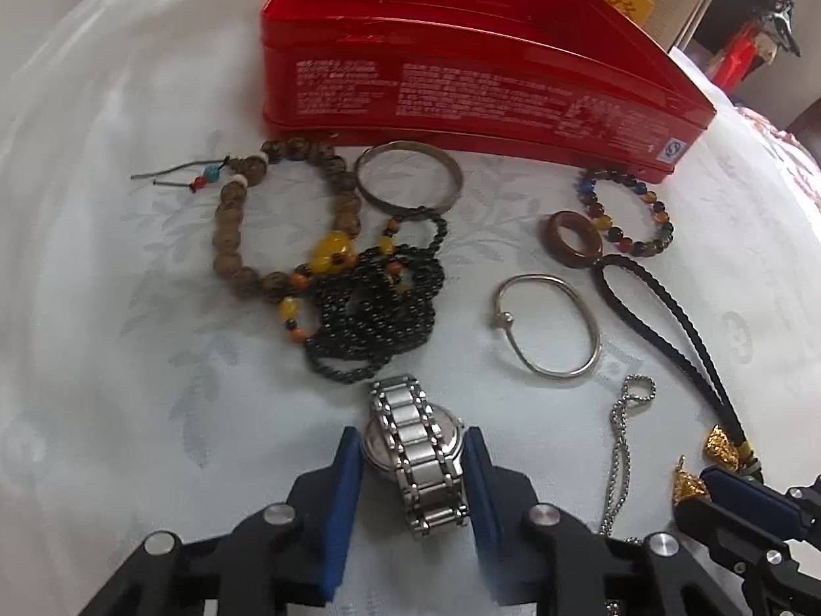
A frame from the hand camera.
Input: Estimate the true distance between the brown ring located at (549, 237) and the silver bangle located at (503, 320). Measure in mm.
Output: 55 millimeters
